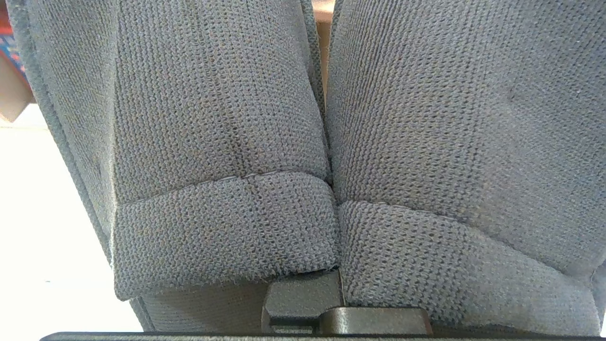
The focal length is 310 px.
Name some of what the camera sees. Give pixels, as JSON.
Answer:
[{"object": "slippers", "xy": [303, 141]}]

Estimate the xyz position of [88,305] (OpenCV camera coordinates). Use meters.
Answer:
(-0.446, 0.276, 0.621)

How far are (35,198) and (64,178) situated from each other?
7.4cm

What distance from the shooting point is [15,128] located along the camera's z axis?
76.0 centimetres

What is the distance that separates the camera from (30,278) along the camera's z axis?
63.8 centimetres

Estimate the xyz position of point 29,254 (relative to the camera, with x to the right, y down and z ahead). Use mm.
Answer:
(-607, 183, 664)

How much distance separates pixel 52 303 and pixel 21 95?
52.6cm

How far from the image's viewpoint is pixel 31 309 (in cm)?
60.8

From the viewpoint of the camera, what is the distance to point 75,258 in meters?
0.67

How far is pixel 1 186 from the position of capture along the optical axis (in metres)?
0.74

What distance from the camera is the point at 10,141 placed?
2.638 ft

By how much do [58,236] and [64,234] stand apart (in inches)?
0.44

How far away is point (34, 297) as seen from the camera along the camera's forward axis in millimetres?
621

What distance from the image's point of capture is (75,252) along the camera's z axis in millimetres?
676
